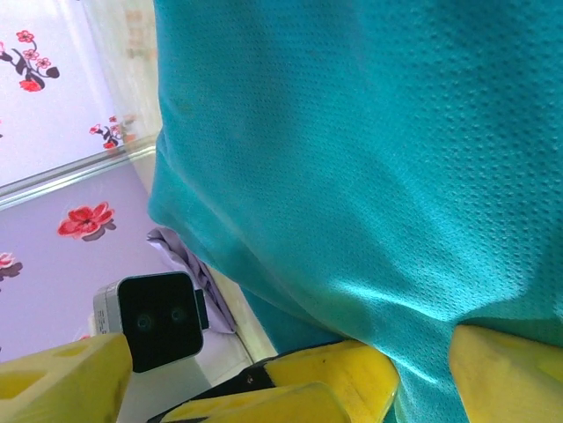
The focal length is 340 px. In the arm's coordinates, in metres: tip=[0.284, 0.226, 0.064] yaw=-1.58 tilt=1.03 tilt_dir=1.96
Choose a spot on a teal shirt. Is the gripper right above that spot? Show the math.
Teal shirt: at (361, 153)
Where the gripper would land: (368, 294)
Error right in the picture ≈ -0.013 m
Error up in the picture ≈ 0.042 m
Picture right, in the arm's axes = (cos(yaw), sin(yaw)) = (cos(-1.58), sin(-1.58)) = (-0.009, -1.000)
Picture up, in the arm's axes = (-sin(yaw), cos(yaw)) = (1.000, -0.009)
Move = error right × picture right + error up × picture up = -0.013 × (-0.009, -1.000) + 0.042 × (1.000, -0.009) = (0.042, 0.013) m
Goal = tip + move = (0.284, 0.226) + (0.042, 0.013) = (0.326, 0.239) m
Distance to move = √(0.042² + 0.013²) = 0.044 m
Lined up (within 0.02 m)? 0.044 ≥ 0.02, so no
